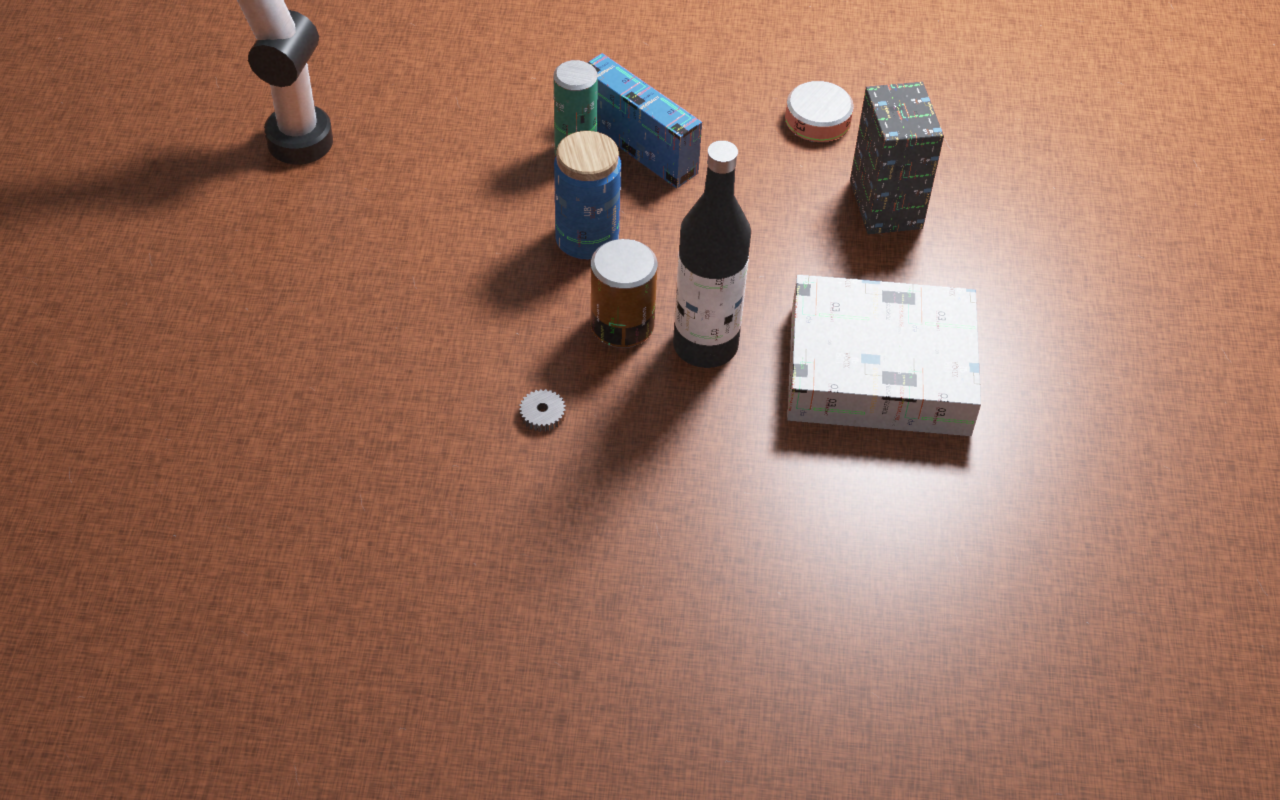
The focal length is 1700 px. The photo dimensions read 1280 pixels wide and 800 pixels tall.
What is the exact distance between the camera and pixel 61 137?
2140 mm

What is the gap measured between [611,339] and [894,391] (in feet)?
1.07

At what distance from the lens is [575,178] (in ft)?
6.33

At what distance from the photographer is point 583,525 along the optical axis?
1.80 meters

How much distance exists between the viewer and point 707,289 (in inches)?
72.13

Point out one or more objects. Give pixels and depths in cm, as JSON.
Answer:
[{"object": "jar", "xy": [586, 193], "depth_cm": 194.1}]

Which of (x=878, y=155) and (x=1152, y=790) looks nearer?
(x=1152, y=790)

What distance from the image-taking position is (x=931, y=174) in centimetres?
200.7

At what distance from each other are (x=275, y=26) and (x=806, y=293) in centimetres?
69.0

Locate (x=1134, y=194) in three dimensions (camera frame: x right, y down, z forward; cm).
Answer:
(61.9, -25.7, 212.8)

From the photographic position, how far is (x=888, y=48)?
7.508 feet

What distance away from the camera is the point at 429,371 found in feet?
6.31

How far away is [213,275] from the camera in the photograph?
2.00 meters

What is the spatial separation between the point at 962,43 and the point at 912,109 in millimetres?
365

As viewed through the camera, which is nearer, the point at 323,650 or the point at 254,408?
the point at 323,650

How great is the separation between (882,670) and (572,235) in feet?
2.10

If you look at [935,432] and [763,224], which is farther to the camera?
[763,224]

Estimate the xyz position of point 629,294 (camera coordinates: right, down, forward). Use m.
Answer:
(-0.012, -0.116, 1.875)
